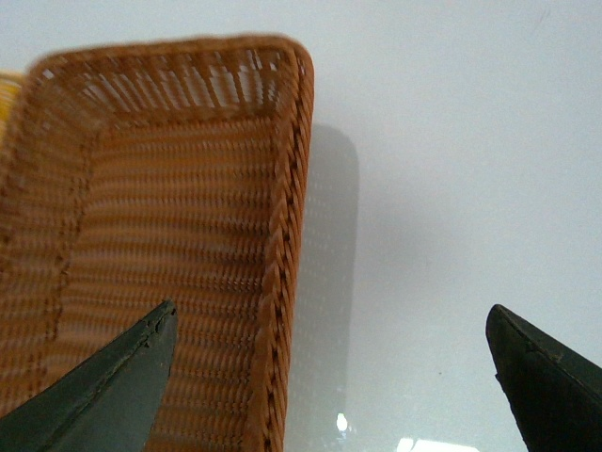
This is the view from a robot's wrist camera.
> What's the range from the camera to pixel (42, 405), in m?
Approx. 0.063 metres
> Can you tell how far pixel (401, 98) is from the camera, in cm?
Approx. 33.3 centimetres
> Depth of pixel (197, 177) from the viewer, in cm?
Approx. 32.0 centimetres
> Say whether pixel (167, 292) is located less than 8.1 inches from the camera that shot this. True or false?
False
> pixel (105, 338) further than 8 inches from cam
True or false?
True
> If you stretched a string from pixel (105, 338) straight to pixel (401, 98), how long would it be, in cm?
Approx. 31.7 centimetres
